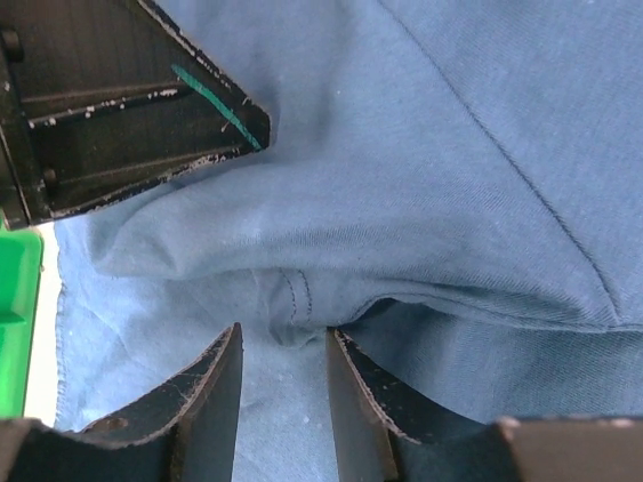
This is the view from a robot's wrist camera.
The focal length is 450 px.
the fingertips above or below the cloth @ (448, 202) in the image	below
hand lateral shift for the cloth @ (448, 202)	1.6 in right
